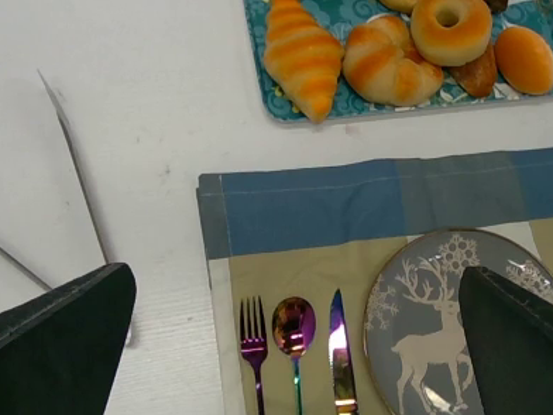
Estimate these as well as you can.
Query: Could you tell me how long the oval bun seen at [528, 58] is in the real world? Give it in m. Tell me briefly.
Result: About 0.083 m.
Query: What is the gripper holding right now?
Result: Nothing
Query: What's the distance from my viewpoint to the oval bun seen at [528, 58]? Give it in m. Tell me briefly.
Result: Maybe 0.599 m.
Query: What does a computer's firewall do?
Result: It monitors network traffic and blocks connections that its rules don't allow.
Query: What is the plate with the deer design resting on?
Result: A blue and tan cloth placemat
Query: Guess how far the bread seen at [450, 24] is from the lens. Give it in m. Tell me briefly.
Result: That's 0.579 m.
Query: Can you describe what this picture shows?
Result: A gripper is over a white table set with a deer-patterned plate, a shiny fork, spoon and knife on a cloth, and a teal patterned tray of bread and pastries.
